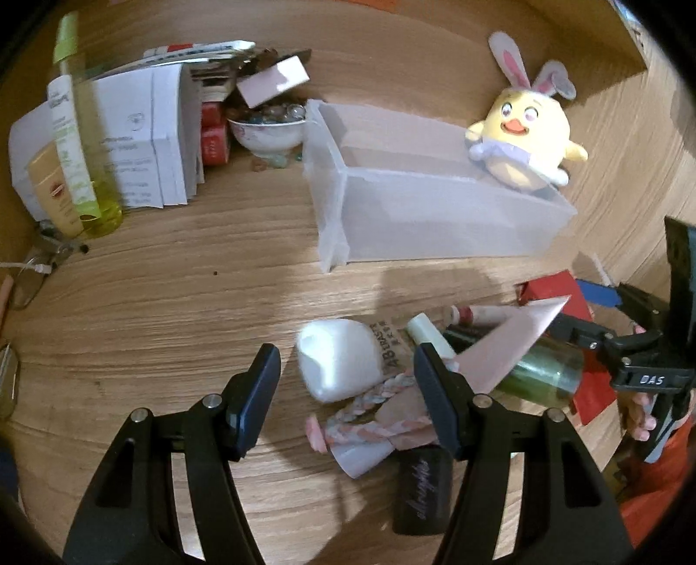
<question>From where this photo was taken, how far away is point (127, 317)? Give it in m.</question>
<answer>I'd estimate 0.132 m.</answer>
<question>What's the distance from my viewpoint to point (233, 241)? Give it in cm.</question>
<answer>19.1 cm.</answer>
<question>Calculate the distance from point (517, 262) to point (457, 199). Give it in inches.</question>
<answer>Best guess: 5.3 in.</answer>
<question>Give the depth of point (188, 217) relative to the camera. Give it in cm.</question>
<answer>Roughly 20.1 cm.</answer>
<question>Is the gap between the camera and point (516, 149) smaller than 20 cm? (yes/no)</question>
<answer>no</answer>
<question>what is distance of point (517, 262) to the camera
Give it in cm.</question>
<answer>23.7 cm or so.</answer>
